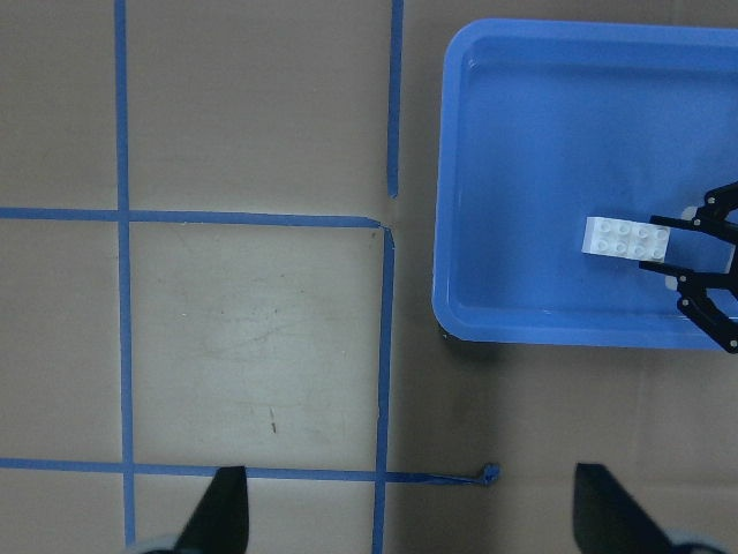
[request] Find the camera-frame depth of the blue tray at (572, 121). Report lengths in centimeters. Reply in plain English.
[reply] The blue tray at (572, 121) sits about 46.8 centimetres away.
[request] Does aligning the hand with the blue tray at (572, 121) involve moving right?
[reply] Yes.
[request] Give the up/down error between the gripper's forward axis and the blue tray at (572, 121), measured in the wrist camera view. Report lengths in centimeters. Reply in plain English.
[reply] Around 16.2 centimetres up, I think.
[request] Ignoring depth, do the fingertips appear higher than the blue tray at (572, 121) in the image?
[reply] No.
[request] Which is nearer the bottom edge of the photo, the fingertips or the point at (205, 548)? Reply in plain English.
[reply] The point at (205, 548) is closer to the bottom edge than the fingertips.
